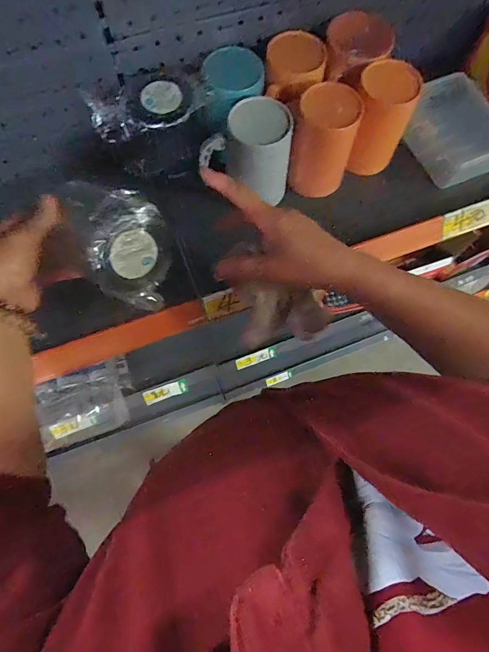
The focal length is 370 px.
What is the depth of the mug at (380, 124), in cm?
46.9
